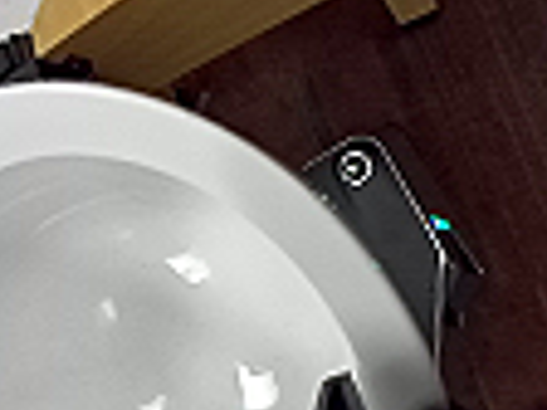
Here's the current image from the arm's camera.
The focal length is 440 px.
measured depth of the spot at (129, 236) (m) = 0.21
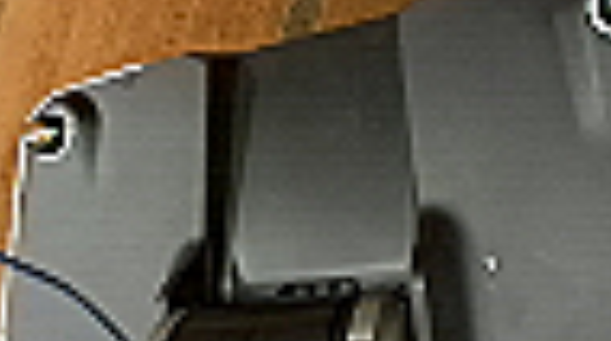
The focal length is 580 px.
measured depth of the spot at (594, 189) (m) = 0.38
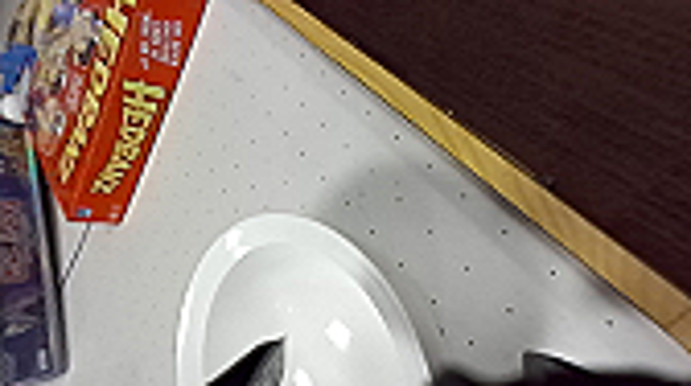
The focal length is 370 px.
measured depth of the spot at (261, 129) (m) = 0.27
